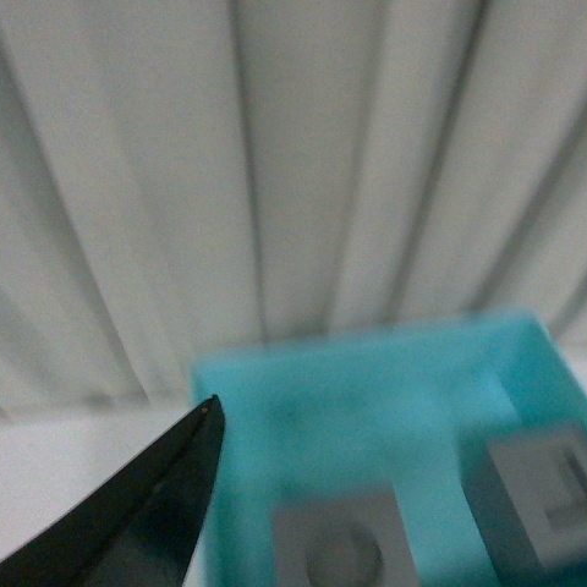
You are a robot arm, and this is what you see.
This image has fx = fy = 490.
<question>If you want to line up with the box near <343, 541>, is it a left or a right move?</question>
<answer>left</answer>
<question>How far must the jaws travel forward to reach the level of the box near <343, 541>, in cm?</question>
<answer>12.6</answer>
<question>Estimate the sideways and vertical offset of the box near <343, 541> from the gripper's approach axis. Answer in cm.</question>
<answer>2.2 left, then 23.6 down</answer>
